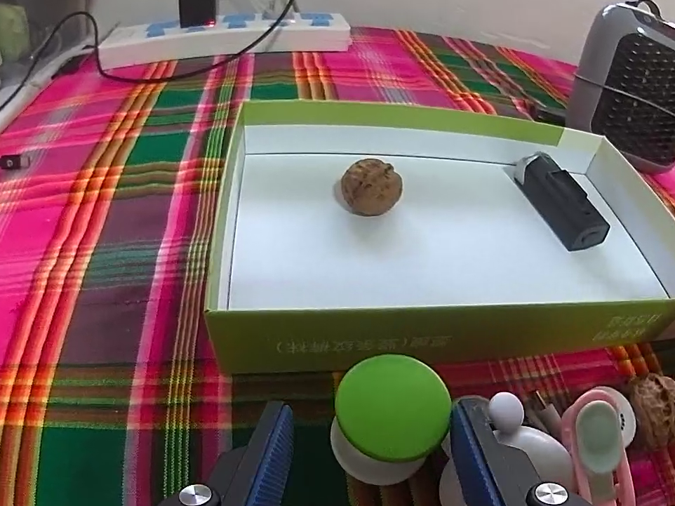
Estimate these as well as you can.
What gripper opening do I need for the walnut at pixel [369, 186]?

About 2.8 cm.

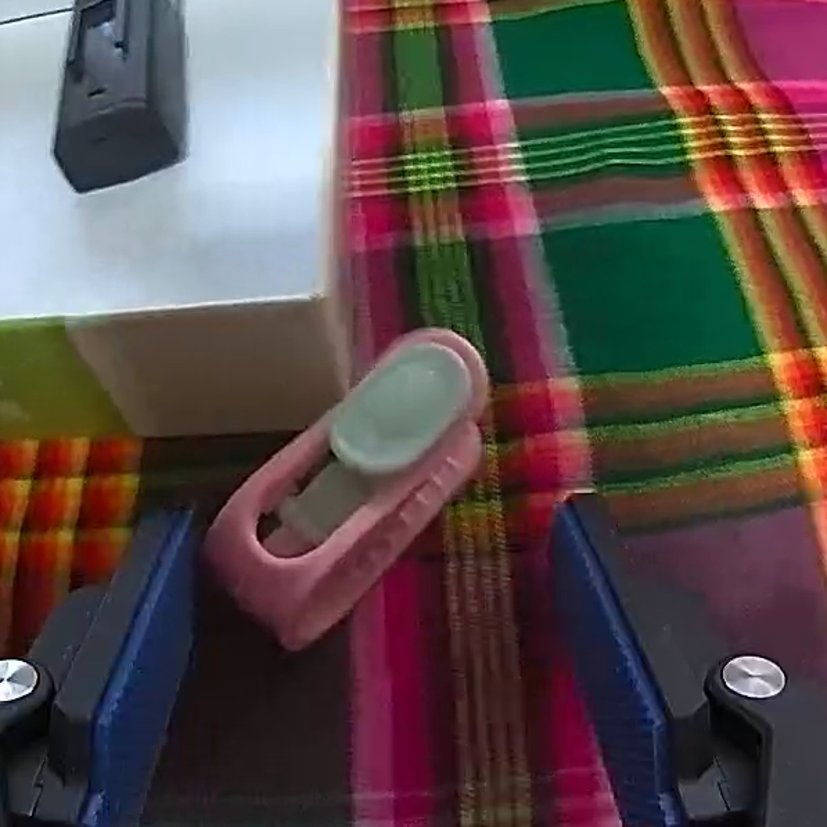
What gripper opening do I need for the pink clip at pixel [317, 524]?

About 2.2 cm.

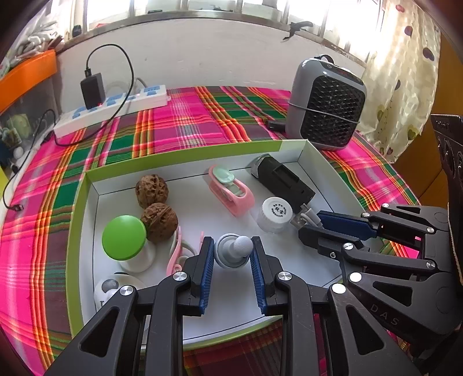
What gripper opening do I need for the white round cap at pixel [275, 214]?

About 2.5 cm.

